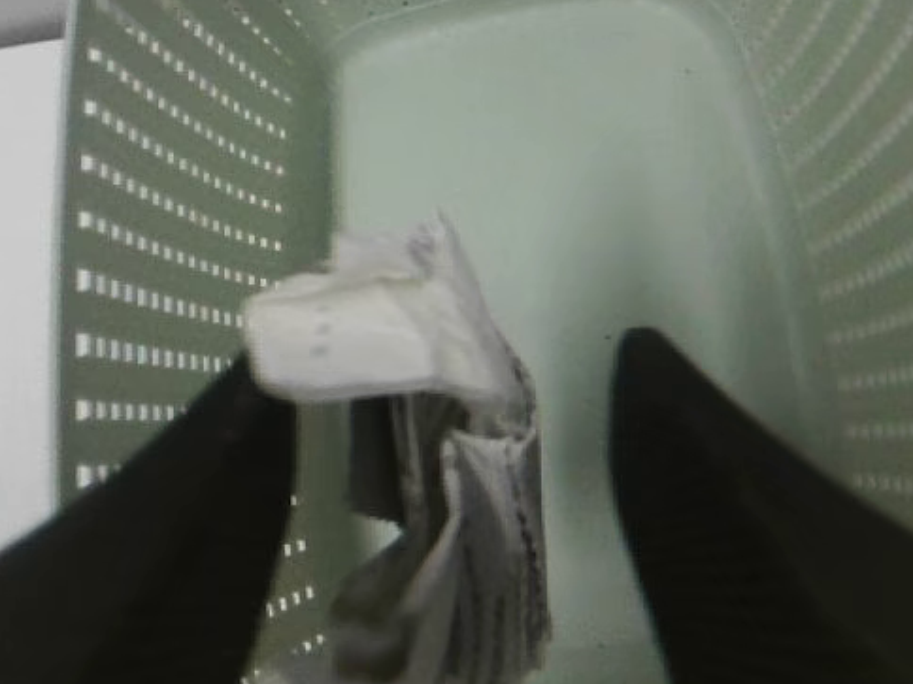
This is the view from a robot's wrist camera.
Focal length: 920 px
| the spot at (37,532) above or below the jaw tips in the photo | below |
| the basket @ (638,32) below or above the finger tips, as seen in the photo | above |
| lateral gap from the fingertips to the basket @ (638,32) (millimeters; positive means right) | 47 |
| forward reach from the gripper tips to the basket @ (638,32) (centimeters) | 12 |
